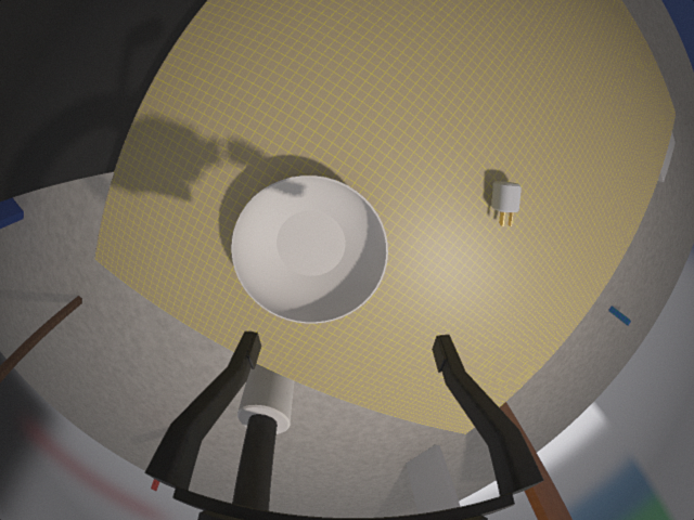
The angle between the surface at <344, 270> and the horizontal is 23°.
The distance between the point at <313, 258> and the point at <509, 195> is 22.8cm.
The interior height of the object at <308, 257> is 3.7cm.
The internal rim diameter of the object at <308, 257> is 14.8cm.
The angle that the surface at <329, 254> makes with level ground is 0°.
